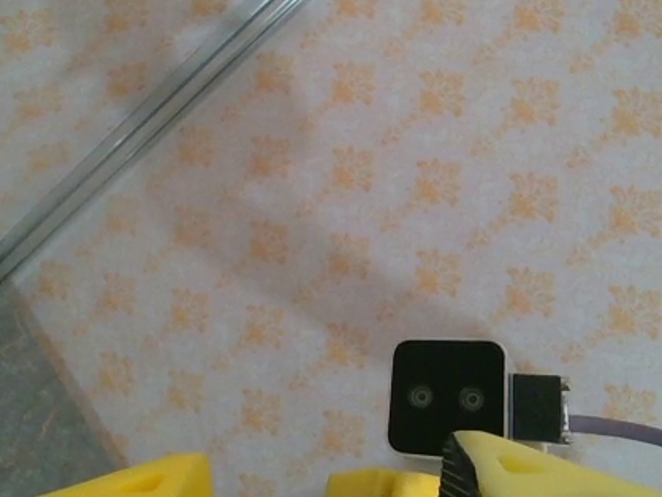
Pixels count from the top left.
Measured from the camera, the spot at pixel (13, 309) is 0.72 m away.
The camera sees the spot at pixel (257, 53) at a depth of 0.70 m.
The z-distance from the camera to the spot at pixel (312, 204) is 0.68 m.
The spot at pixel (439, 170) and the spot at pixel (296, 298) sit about 0.21 m from each other.
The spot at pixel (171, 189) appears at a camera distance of 0.72 m.
